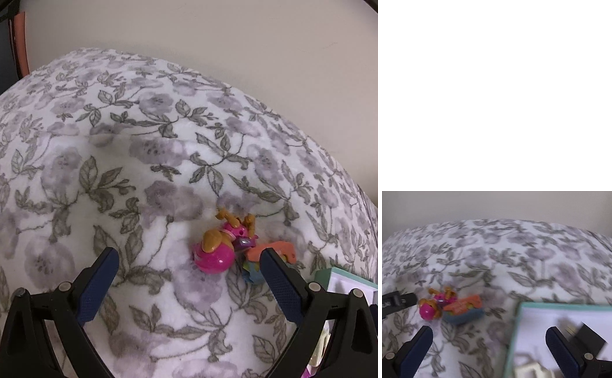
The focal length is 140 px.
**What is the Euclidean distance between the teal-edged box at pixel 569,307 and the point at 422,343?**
7.7 inches

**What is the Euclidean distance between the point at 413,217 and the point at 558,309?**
28.1 inches

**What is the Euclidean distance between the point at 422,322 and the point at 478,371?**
5.7 inches

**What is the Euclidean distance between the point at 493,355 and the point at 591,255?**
12.1 inches

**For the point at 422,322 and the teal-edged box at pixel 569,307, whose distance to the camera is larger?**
the point at 422,322

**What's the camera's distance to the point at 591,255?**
10.6 inches

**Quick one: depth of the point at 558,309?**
7.6 inches

